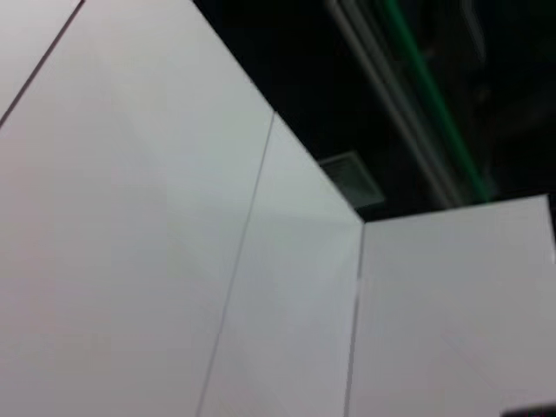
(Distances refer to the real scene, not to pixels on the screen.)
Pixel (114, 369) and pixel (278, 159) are 52.8 cm apart.
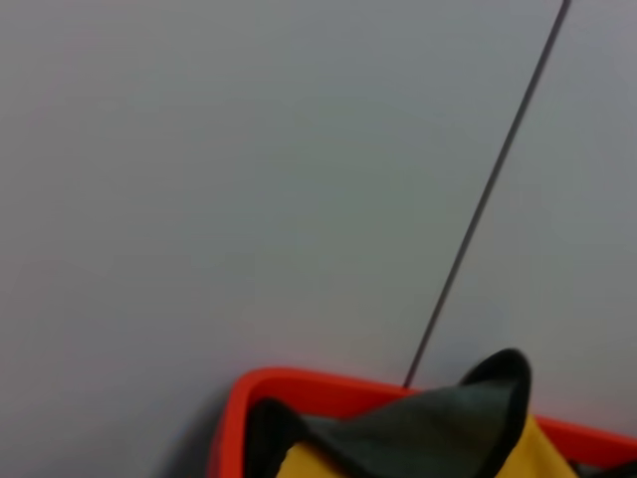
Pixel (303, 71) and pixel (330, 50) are 1.6 cm apart.
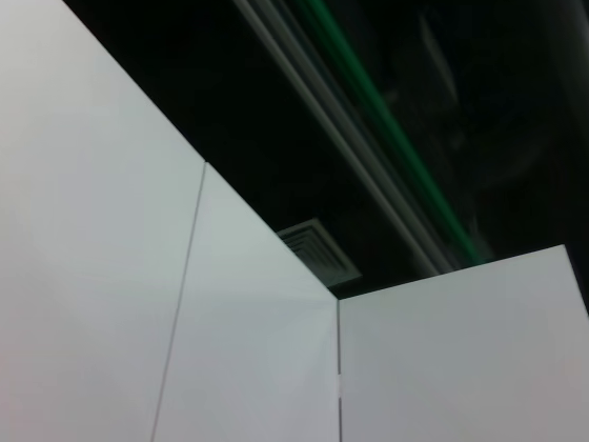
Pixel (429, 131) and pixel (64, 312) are 261.0 cm apart.
